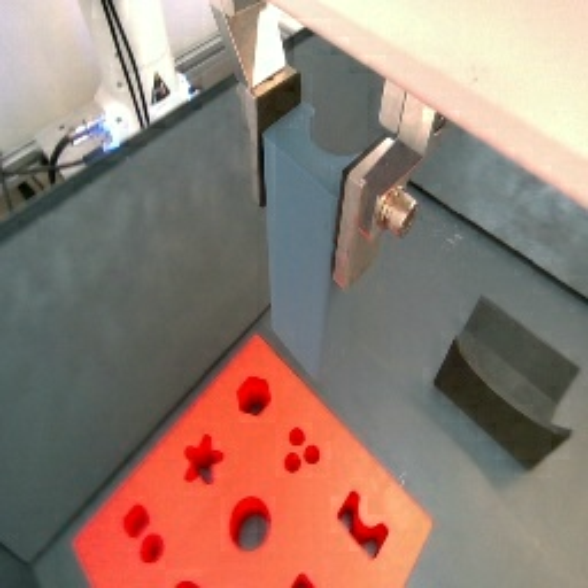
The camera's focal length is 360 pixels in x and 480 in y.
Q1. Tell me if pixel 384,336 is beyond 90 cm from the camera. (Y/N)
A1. N

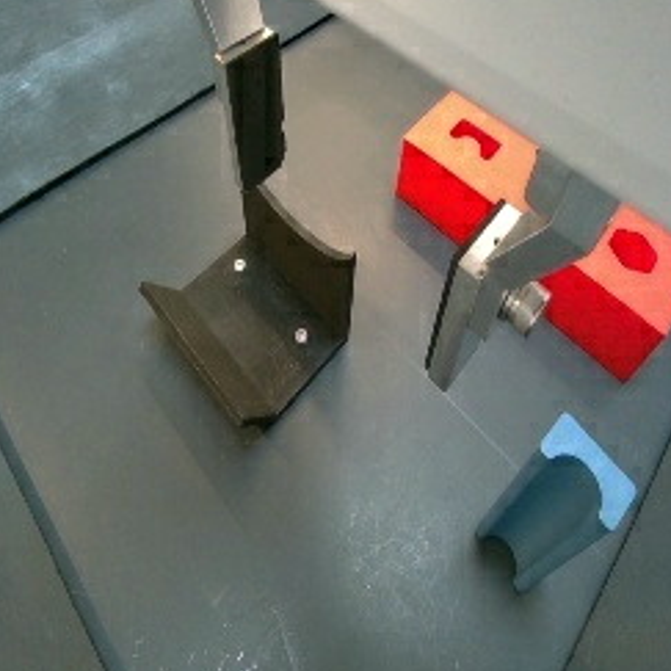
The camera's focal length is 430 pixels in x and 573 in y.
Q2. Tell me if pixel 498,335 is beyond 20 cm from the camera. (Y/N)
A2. Y

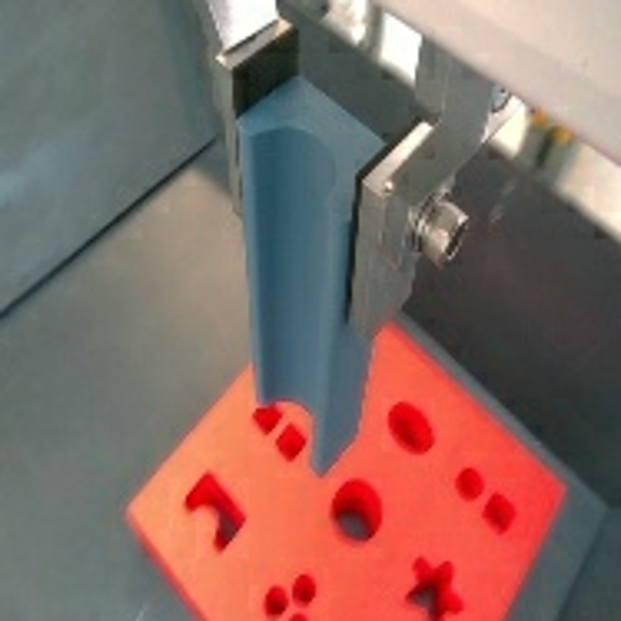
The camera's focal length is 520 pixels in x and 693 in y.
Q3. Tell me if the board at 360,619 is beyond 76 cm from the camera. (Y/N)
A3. N

